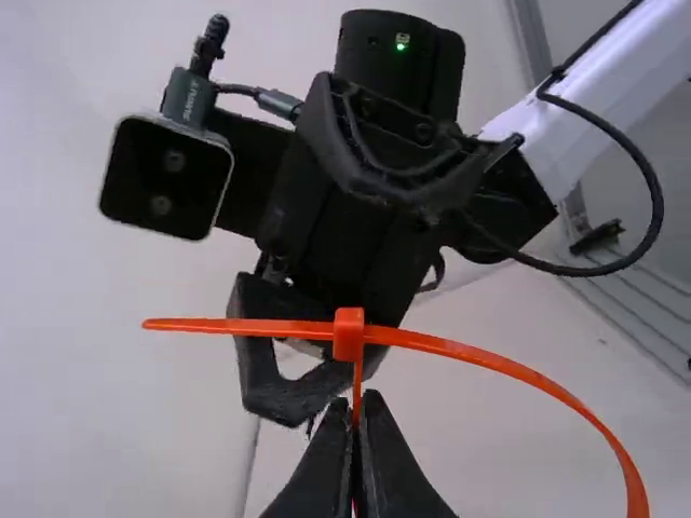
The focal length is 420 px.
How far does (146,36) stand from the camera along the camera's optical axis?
29.73 inches

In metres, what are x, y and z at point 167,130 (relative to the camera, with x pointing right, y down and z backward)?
(-0.069, -0.049, -0.155)

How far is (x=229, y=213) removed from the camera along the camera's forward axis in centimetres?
19.2

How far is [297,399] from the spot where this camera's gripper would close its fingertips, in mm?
22

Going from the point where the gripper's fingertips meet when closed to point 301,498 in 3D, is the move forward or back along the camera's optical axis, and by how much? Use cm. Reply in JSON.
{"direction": "back", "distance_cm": 3.9}

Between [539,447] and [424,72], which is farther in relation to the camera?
[539,447]

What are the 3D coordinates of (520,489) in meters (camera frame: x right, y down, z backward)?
(0.208, 0.284, -0.524)

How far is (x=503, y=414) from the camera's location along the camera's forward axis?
0.632 meters

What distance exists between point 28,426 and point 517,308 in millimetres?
783

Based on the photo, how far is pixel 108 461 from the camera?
520 mm

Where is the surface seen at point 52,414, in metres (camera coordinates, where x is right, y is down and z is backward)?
(-0.348, 0.175, -0.480)

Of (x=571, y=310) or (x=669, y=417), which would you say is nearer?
(x=669, y=417)

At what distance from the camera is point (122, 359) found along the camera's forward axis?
616 millimetres

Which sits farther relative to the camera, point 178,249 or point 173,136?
point 178,249

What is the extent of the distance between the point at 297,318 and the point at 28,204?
616 mm

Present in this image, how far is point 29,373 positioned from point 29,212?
233 millimetres

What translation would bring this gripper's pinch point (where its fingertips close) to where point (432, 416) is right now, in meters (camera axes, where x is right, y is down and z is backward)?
(0.127, 0.217, -0.597)

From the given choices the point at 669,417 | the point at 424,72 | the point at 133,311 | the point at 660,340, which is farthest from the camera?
the point at 133,311

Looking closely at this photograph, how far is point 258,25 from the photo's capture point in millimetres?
761

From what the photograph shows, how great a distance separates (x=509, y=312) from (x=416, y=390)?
0.816 ft

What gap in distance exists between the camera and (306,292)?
18.2cm

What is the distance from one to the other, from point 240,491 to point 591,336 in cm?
64.8

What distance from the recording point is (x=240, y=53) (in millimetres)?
777

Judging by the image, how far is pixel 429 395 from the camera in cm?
73.4

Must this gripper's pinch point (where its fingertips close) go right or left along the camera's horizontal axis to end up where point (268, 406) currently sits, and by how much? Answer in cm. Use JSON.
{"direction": "left", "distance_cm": 2.2}

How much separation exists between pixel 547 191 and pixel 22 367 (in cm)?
56.5

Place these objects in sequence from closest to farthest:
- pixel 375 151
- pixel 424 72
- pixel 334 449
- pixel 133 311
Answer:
pixel 334 449 → pixel 375 151 → pixel 424 72 → pixel 133 311
